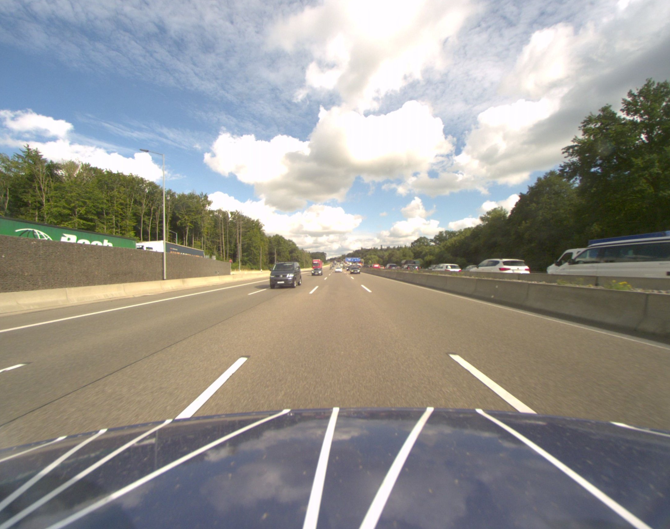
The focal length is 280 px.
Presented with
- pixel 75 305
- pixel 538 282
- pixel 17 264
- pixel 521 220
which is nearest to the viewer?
pixel 538 282

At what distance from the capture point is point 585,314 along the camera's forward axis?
6.91 metres

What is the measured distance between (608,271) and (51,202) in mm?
95979

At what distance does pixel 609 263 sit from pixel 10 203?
346 feet

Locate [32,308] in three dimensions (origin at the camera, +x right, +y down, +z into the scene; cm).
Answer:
(-1266, 187, 1172)

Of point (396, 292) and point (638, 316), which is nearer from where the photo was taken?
point (638, 316)

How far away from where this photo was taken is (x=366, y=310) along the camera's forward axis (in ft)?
32.8

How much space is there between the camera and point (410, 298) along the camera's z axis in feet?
43.4

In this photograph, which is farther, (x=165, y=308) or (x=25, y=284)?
(x=25, y=284)

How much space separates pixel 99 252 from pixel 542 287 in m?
25.5

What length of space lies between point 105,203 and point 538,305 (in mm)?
97817

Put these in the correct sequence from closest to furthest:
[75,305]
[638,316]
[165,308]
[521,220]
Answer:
[638,316]
[165,308]
[75,305]
[521,220]

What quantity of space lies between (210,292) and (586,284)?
1985cm

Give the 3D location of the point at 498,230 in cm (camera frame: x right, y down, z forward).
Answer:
(4156, -861, 7050)

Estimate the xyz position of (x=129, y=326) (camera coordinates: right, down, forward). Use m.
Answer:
(-6.33, 1.92, 8.59)

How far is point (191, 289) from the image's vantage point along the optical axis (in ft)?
74.9

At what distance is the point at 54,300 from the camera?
12712 millimetres

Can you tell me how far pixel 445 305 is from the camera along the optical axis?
35.0 ft

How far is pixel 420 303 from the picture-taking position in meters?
11.4

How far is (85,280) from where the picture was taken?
18.4 meters

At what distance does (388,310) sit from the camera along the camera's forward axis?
10005mm

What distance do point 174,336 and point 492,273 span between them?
16.2 meters

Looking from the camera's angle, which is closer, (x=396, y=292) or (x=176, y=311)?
(x=176, y=311)
